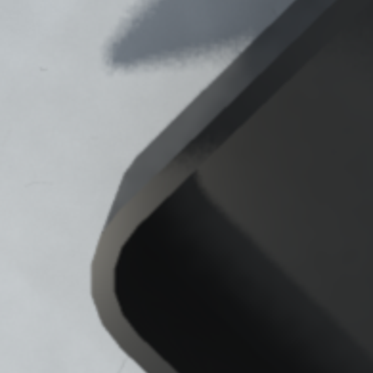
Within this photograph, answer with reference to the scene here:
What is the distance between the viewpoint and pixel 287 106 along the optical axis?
17.8 centimetres

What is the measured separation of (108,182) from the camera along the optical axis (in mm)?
187

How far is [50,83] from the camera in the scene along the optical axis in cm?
17.8

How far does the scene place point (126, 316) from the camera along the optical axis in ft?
0.460

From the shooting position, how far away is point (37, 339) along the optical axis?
0.201 m
